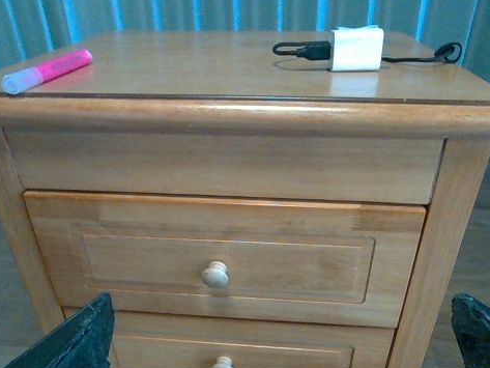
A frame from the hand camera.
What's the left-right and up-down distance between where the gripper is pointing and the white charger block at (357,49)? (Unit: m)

right by 0.097 and up by 0.010

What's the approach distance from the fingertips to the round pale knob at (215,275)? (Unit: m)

0.233

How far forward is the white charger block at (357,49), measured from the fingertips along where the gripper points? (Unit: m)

0.325

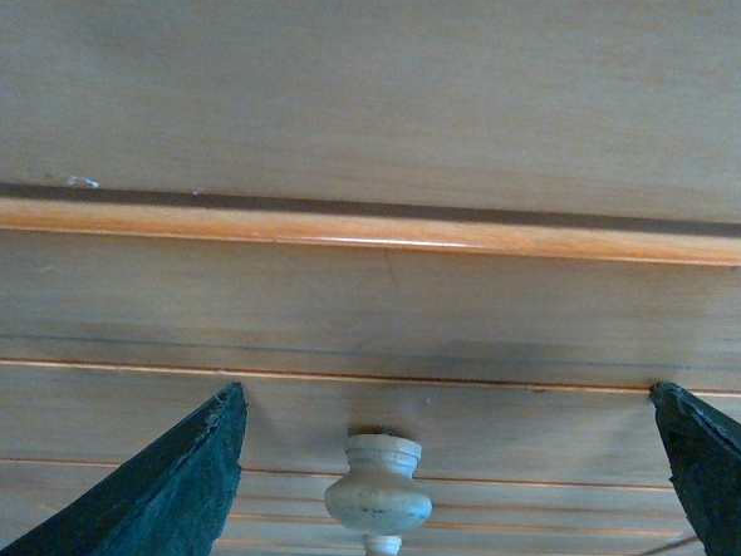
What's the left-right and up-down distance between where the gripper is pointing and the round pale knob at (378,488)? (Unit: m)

left by 0.013 and down by 0.023

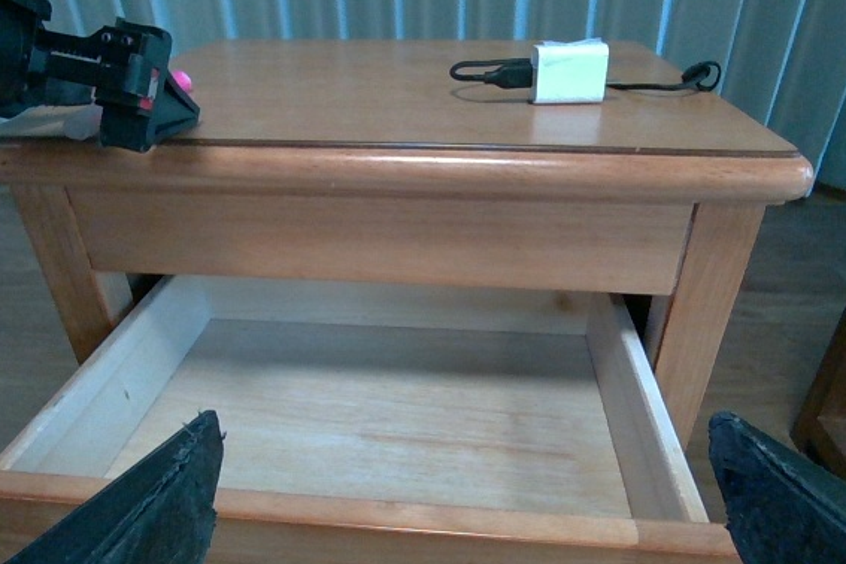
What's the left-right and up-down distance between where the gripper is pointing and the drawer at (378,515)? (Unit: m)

left by 0.020 and down by 0.123

